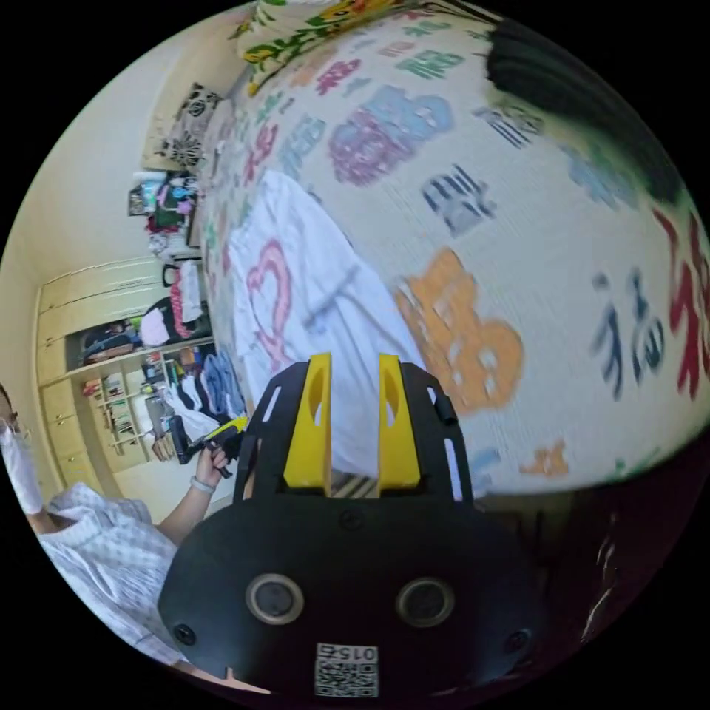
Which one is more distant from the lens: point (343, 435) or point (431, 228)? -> point (343, 435)
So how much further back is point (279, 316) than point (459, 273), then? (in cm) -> 18.1 centimetres
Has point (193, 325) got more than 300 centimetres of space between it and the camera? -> no
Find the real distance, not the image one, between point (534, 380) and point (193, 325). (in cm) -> 188.2 centimetres
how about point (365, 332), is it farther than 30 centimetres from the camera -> no
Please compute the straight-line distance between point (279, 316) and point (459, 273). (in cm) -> 26.7 centimetres
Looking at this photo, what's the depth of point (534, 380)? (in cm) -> 11.1 centimetres
